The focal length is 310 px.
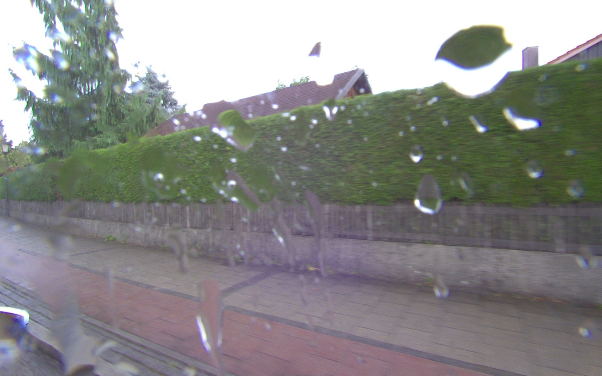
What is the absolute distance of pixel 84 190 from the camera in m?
9.92

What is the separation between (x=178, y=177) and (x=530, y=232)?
6.46m

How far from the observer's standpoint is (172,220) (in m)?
7.25

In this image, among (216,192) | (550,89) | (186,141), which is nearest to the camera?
(550,89)

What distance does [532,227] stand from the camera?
144 inches

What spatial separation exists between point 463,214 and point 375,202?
3.85ft

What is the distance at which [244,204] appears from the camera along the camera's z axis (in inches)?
236

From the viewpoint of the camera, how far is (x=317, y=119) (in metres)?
5.04

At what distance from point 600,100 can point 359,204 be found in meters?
2.91

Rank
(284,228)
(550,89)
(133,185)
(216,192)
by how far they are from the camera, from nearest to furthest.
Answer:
(550,89), (284,228), (216,192), (133,185)

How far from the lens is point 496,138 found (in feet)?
12.2

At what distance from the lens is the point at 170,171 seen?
23.2 ft

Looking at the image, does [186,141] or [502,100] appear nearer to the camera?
[502,100]

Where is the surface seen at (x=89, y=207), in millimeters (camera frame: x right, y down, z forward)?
(-6795, 440, 9887)

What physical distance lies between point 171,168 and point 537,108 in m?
6.70

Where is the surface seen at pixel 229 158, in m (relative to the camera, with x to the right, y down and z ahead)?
(-1.42, -0.68, 6.08)

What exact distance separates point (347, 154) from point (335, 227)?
1.17 meters

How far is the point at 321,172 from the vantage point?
504 centimetres

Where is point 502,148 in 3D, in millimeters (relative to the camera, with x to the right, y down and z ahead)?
(2410, -524, 3690)

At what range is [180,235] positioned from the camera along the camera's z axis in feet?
23.0

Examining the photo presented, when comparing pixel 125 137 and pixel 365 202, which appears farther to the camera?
pixel 125 137

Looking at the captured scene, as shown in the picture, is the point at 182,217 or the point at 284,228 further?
the point at 182,217

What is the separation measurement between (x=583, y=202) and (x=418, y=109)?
210 centimetres
